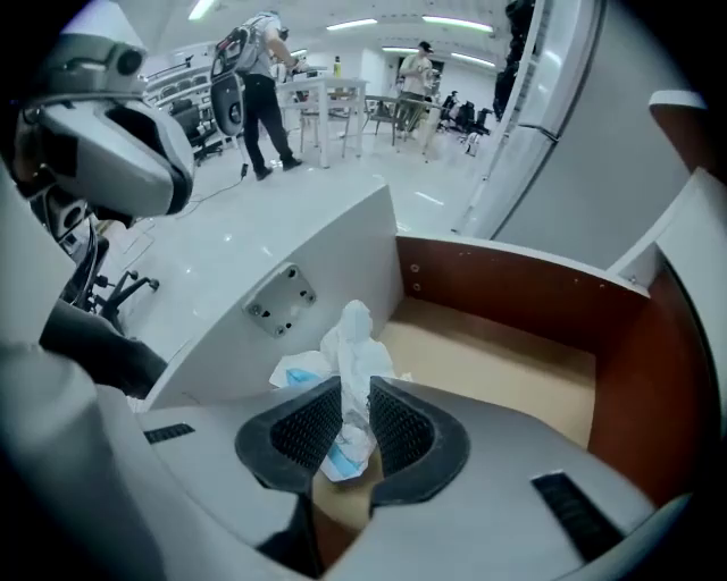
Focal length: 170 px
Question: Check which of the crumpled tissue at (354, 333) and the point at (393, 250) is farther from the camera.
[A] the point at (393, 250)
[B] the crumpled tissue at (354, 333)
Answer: [A]

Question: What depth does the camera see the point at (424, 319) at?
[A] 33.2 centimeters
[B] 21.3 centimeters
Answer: [B]

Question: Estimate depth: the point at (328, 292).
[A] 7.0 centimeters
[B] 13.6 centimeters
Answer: [B]

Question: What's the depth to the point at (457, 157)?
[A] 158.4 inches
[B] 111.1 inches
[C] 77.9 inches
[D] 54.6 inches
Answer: [C]

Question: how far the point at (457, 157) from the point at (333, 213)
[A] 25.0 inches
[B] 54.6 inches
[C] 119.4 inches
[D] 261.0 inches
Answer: [C]

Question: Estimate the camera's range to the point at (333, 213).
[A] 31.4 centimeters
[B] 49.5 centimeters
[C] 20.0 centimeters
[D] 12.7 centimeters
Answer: [D]

